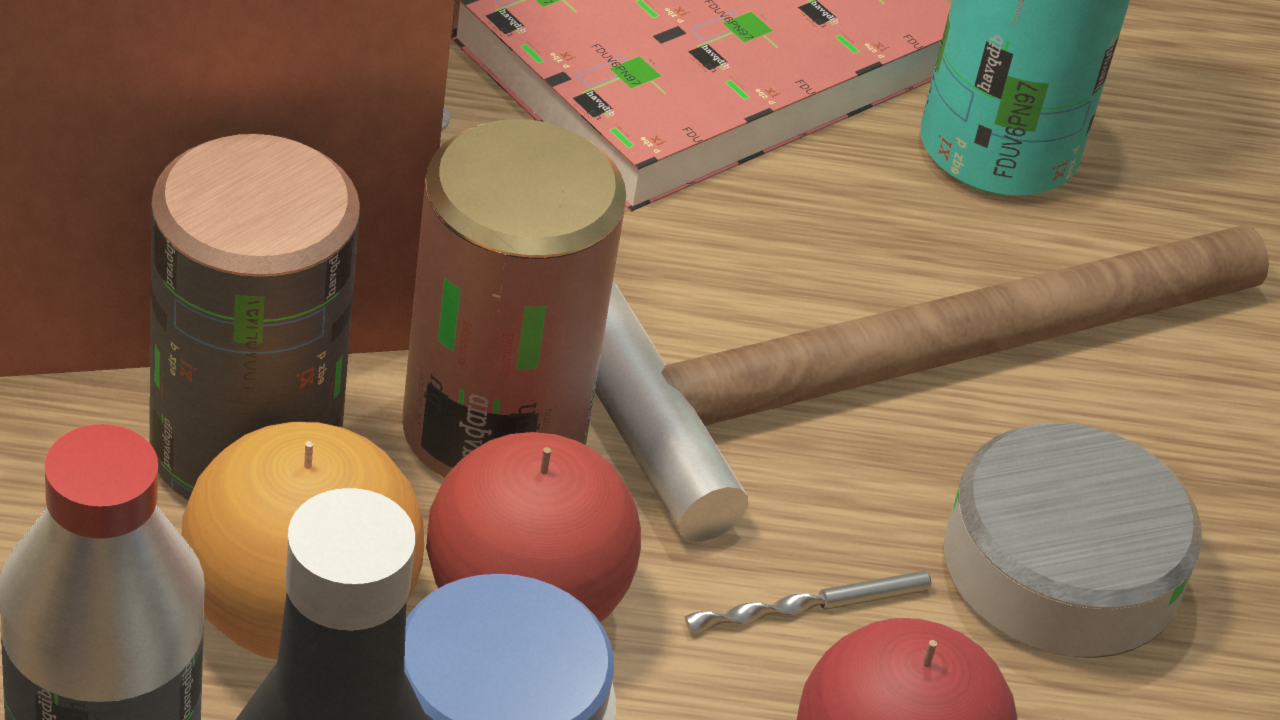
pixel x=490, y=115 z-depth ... 1155 millimetres
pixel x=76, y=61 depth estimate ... 929 millimetres
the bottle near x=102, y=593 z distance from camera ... 787 millimetres
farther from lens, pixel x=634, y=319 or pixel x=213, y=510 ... pixel x=634, y=319
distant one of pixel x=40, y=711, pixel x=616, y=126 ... pixel x=616, y=126
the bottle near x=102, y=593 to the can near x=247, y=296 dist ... 152 millimetres
